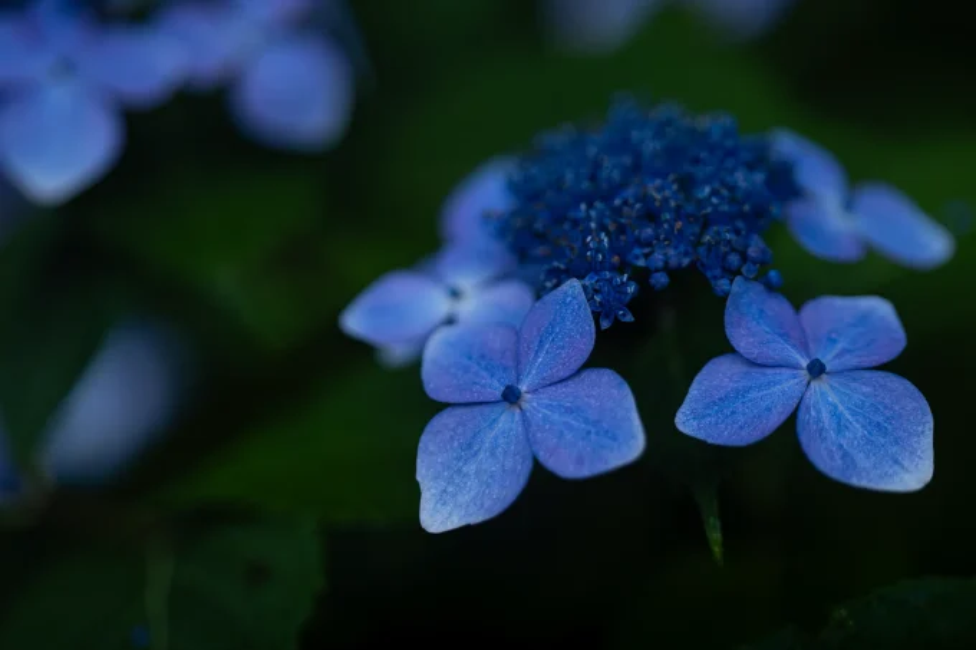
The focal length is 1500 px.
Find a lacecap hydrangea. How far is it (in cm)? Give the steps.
Location: (612, 258)
Edges: (353, 336), (948, 254)
Apparent size = √((948 - 353)² + (336 - 254)²) = 601 px
Physical size ≈ 10.1 cm
Distance from the camera = focal length · physical size / apparent size = 1500 · 10.1 / 601 = 25.2 cm
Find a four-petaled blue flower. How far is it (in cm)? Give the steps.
Location: (821, 388)
Edges: (726, 333), (930, 439)
Apparent size = √((930 - 726)² + (439 - 333)²) = 230 px
Physical size ≈ 3.6 cm
Distance from the camera = focal length · physical size / apparent size = 1500 · 3.6 / 230 = 23.5 cm
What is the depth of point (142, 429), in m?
0.368
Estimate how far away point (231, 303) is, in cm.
32.0
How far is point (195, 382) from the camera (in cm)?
36.4
